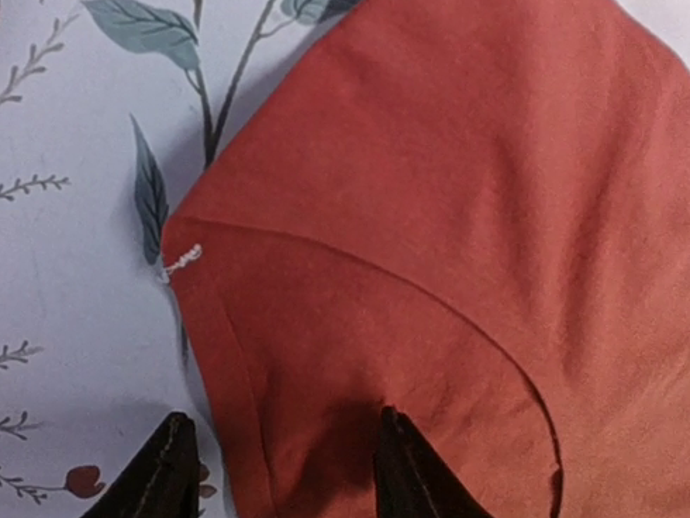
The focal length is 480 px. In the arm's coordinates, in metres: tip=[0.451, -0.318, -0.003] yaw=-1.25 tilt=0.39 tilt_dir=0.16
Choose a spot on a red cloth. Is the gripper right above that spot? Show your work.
Red cloth: pixel (469, 225)
Going straight down, the gripper lands at: (287, 431)
Gap right in the image ≈ 0.039 m
Gap up in the image ≈ 0.044 m
Image right, in the arm's axes = (cos(yaw), sin(yaw)) = (cos(-1.25), sin(-1.25)) = (0.315, -0.949)
Image up, in the arm's axes = (-sin(yaw), cos(yaw)) = (0.949, 0.315)
Move = gap right × image right + gap up × image up = 0.039 × (0.315, -0.949) + 0.044 × (0.949, 0.315) = (0.054, -0.023) m
New position = tip + move = (0.451, -0.318) + (0.054, -0.023) = (0.505, -0.341) m
Length of the move = √(0.054² + (-0.023)²) = 0.059 m
Lined up (within 0.02 m)? 0.059 ≥ 0.02, so no
